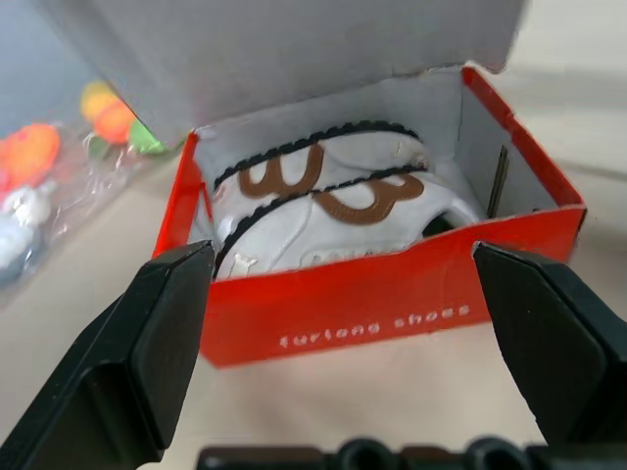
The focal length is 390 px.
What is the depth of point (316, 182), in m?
0.228
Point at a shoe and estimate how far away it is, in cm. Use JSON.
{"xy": [373, 215], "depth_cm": 19.8}
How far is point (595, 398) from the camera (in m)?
0.062
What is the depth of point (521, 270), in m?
0.082
